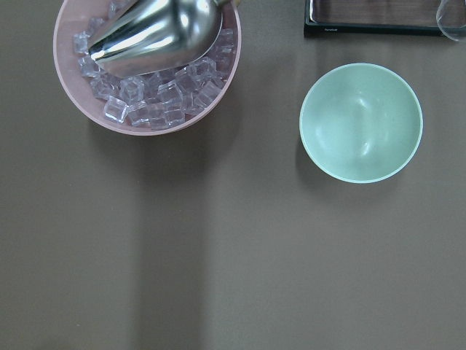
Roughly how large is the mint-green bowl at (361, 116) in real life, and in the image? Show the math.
Physical span ≈ 13.4 cm
Edges: (300, 123), (422, 123)
Span in the image = 422 - 300 = 122 px
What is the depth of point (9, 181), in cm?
45.0
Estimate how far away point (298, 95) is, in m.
0.438
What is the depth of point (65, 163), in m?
0.448
